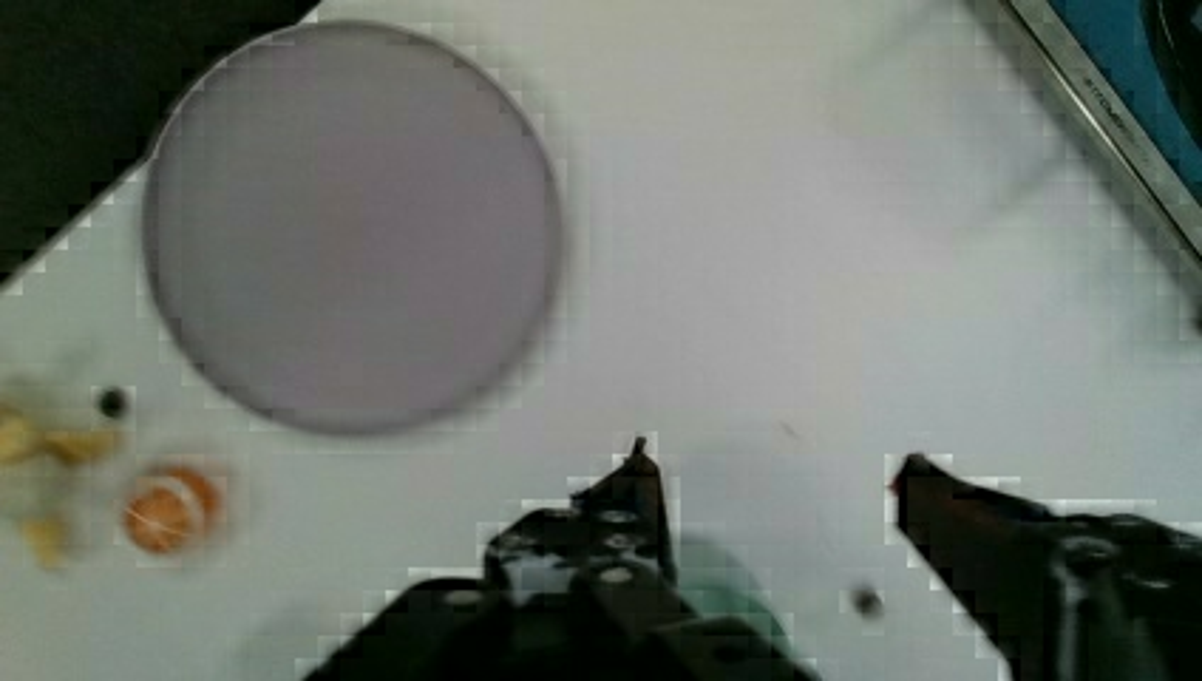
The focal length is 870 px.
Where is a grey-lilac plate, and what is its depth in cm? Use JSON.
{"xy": [352, 222], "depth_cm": 52.3}
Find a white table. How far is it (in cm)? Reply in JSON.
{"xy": [792, 256], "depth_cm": 54.0}
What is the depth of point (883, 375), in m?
0.537
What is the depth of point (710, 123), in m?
0.542
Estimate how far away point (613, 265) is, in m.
0.540
